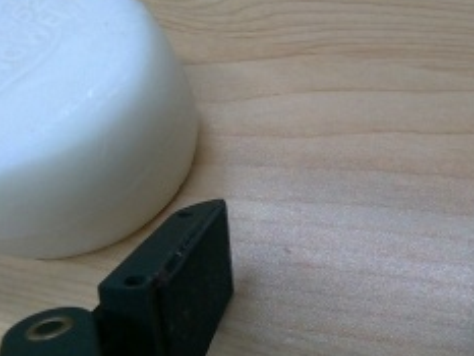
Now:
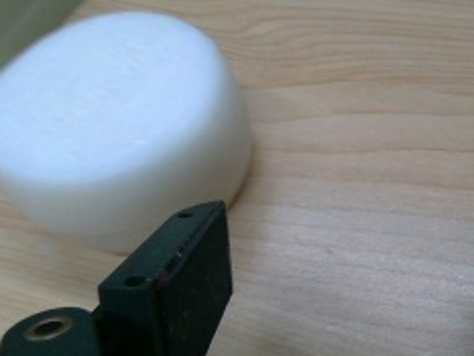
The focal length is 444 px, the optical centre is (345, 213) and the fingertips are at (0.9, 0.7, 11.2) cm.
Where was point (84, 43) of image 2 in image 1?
out of view
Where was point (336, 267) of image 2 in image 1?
[295, 269]
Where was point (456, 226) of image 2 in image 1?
[432, 219]
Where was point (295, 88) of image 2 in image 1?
[251, 63]
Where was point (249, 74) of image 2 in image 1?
[198, 47]
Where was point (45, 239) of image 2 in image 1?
out of view
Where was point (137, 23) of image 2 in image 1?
out of view
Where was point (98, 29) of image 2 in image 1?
out of view
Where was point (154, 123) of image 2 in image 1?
[65, 103]
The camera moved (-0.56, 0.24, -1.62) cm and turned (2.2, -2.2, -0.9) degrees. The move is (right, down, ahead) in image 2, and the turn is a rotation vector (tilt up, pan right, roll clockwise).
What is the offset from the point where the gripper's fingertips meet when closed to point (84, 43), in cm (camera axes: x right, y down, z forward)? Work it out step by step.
In image 1: out of view, so can't triangulate
Depth by eye ≈ 11.8 cm
Right of the camera = (x - centre x) * depth / focal length = (84 - 345) * 11.8 / 444 = -6.9 cm
Down from the camera = (y - centre y) * depth / focal length = (43 - 213) * 11.8 / 444 = -4.5 cm
Offset = (right, down, depth) - fingertips = (-6.9, -4.5, 11.8) - (0.9, 0.7, 11.2) = (-7.8, -5.2, 0.6) cm
Would closing now pinch that exact spot? no
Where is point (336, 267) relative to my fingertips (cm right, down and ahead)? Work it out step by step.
In image 1: (295, 269)
Lens distortion: small
Corrected for the turn = (295, 269) rotated by (-2.2, 2.2, 0.9) degrees = (311, 286)
Parallax in x = 311 - 336 = -25 px
Pixels from centre = 311 - 345 = -34 px
Depth = (focal length * move right - pixels from centre * move ahead) / parallax = (444 * (-0.56) - (-34) * (-1.62)) / (-25) = (-248.64 - 55.08) / (-25) = -303.72 / (-25) = 12.1 cm
Right of the camera = (x - centre x) * depth / focal length = (336 - 345) * 12.1 / 444 = -0.2 cm
Down from the camera = (y - centre y) * depth / focal length = (267 - 213) * 12.1 / 444 = 1.5 cm
Offset = (right, down, depth) - fingertips = (-0.2, 1.5, 12.1) - (0.9, 0.7, 11.2) = (-1.1, 0.8, 0.9) cm
Would closing now pinch that exact spot? maybe
